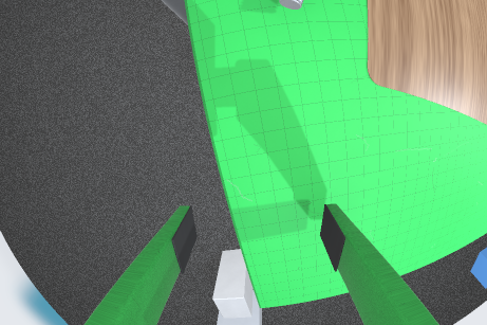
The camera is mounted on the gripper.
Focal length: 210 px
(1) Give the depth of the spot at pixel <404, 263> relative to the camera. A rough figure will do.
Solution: Roughly 0.16 m
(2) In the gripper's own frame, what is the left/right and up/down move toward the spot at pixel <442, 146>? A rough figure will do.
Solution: 0.14 m to the right, 0.05 m up
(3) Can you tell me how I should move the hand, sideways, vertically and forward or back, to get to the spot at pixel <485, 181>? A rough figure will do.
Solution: 0.23 m to the right, 0.02 m up, 0.01 m forward
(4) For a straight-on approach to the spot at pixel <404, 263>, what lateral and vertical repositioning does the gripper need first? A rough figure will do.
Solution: 0.14 m to the right, 0.06 m down
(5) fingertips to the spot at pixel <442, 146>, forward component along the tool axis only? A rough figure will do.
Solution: Roughly 0.01 m
